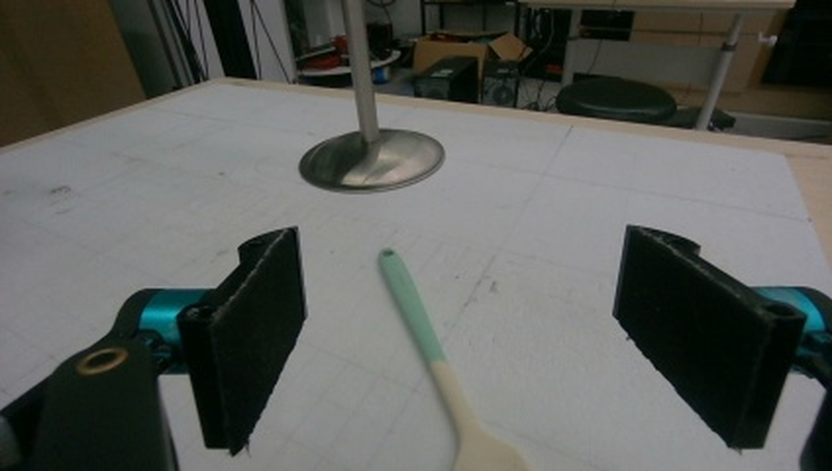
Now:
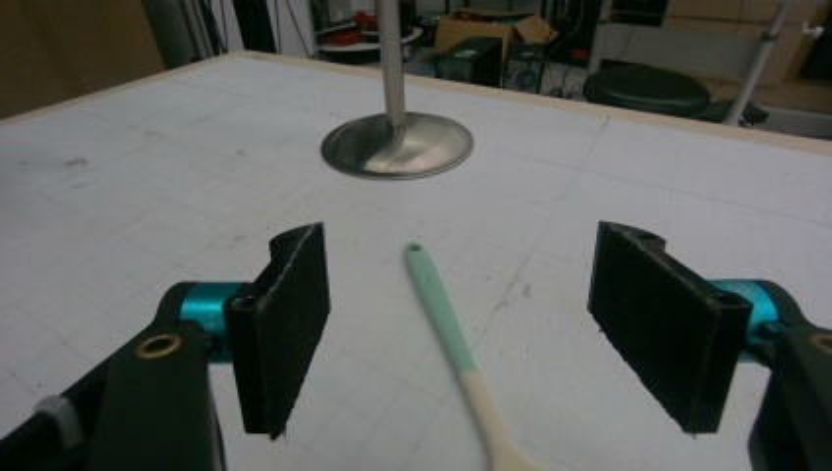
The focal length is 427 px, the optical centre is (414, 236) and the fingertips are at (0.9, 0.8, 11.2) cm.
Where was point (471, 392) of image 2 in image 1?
[440, 380]
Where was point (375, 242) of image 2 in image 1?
[351, 250]
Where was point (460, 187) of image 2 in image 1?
[432, 196]
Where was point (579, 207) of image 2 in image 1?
[544, 208]
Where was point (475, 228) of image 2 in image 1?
[446, 233]
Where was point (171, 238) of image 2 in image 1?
[155, 256]
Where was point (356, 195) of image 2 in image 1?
[333, 208]
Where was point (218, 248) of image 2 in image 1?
[201, 263]
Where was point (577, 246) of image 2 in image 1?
[542, 244]
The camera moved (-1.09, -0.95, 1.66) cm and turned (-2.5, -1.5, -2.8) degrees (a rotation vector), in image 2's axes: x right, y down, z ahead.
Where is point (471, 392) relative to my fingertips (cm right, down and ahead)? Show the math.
Match in image 1: (440, 380)
Lens distortion: small
Corrected for the turn = (440, 380) rotated by (2.5, 1.5, 2.8) degrees = (444, 361)
Parallax in y = 361 - 392 = -31 px
Pixels from centre = 361 - 236 = 125 px
Depth = (focal length × move down - pixels from centre × move ahead) / parallax = (427 × (-0.95) - 125 × 1.66) / (-31) = (-405.65 - 207.5) / (-31) = -613.15 / (-31) = 19.8 cm
Right of the camera = (x - centre x) × depth / focal length = (471 - 414) × 19.8 / 427 = 2.6 cm
Down from the camera = (y - centre y) × depth / focal length = (392 - 236) × 19.8 / 427 = 7.2 cm
Offset = (right, down, depth) - fingertips = (2.6, 7.2, 19.8) - (0.9, 0.8, 11.2) = (1.7, 6.4, 8.6) cm
Is that point where the fingertips would close? no
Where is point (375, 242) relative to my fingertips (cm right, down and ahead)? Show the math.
Match in image 1: (351, 250)
Lens distortion: small
Corrected for the turn = (351, 250) rotated by (2.5, 1.5, 2.8) degrees = (362, 229)
Parallax in x = 362 - 375 = -13 px
Pixels from centre = 362 - 414 = -52 px
Depth = (focal length × move right - pixels from centre × move ahead) / parallax = (427 × (-1.09) - (-52) × 1.66) / (-13) = (-465.43 - (-86.32)) / (-13) = -379.11 / (-13) = 29.2 cm
Right of the camera = (x - centre x) × depth / focal length = (375 - 414) × 29.2 / 427 = -2.7 cm
Down from the camera = (y - centre y) × depth / focal length = (242 - 236) × 29.2 / 427 = 0.4 cm
Offset = (right, down, depth) - fingertips = (-2.7, 0.4, 29.2) - (0.9, 0.8, 11.2) = (-3.6, -0.4, 18.0) cm
Is that point where the fingertips would close? no
